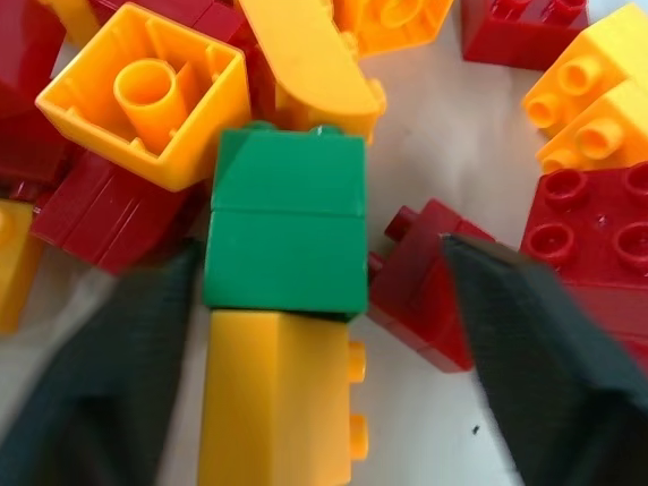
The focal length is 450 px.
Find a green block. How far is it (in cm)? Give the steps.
Position in the image: (287, 239)
Opposite edges: (283, 309), (300, 132)
Size in the image = sqrt((300 - 283)^2 + (309 - 132)^2) = 178 px
Actual size ≈ 3.6 cm
Distance from the camera = focal length * actual size / size in the image = 450 * 3.6 / 178 = 9.1 cm
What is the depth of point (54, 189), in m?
0.10
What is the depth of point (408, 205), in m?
0.12
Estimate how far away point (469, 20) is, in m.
0.14
